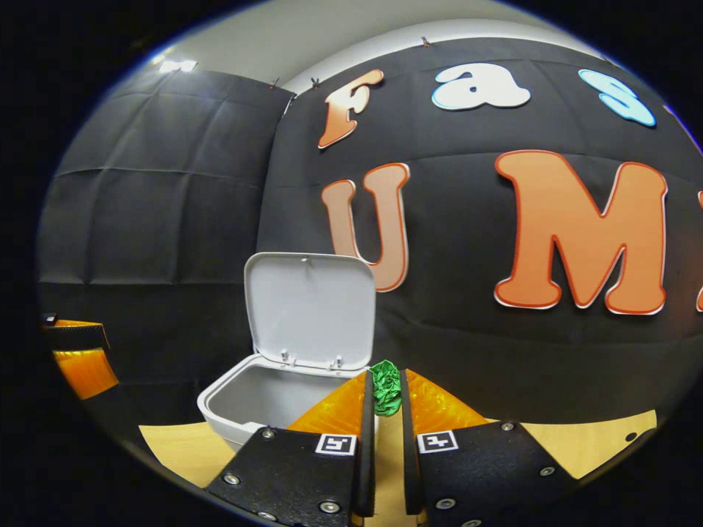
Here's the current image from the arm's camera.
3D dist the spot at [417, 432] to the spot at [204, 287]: 72 cm.
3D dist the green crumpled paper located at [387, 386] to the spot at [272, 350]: 25 cm.
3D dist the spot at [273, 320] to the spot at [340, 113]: 74 cm.
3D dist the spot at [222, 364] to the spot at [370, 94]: 106 cm.
